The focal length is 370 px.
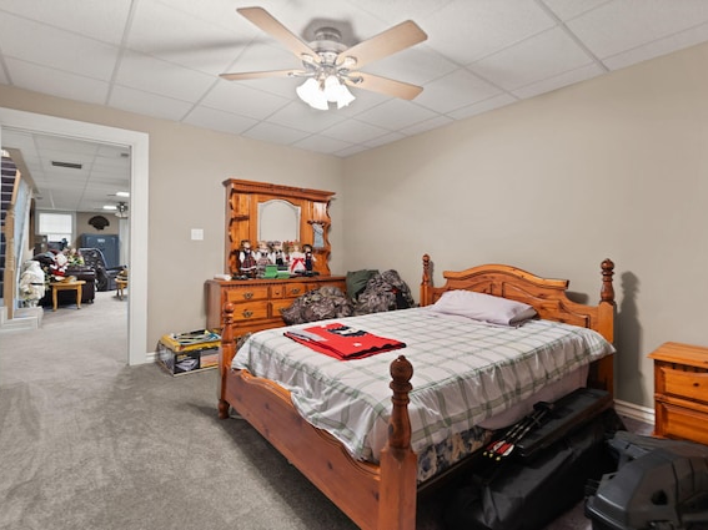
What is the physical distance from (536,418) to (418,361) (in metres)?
0.66

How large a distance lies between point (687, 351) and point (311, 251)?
146 inches

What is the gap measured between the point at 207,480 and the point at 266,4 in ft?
8.18

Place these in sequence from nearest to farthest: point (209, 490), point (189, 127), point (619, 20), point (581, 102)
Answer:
point (209, 490) < point (619, 20) < point (581, 102) < point (189, 127)

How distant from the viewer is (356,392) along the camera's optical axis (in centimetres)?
144

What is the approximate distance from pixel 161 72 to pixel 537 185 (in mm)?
3110

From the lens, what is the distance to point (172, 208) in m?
3.83

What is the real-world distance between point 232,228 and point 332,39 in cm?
250

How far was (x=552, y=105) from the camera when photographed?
3.01 m

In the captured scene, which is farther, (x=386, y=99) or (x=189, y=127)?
(x=189, y=127)

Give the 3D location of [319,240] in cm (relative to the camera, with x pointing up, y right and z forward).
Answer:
(33, -46, 489)

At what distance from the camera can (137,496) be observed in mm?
1717

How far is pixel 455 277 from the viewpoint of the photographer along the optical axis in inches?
142

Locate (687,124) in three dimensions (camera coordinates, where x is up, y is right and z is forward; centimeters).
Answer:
(90, 214, 236)

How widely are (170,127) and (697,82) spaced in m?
4.31

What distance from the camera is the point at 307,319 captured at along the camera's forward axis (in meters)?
3.89

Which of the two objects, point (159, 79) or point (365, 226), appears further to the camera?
point (365, 226)

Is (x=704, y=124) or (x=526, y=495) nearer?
(x=526, y=495)

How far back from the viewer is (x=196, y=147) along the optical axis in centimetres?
396

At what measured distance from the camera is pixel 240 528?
1.53 m

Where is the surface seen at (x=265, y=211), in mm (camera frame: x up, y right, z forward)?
(642, -1057, 4392)

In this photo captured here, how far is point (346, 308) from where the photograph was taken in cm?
404

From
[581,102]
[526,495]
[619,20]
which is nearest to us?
[526,495]
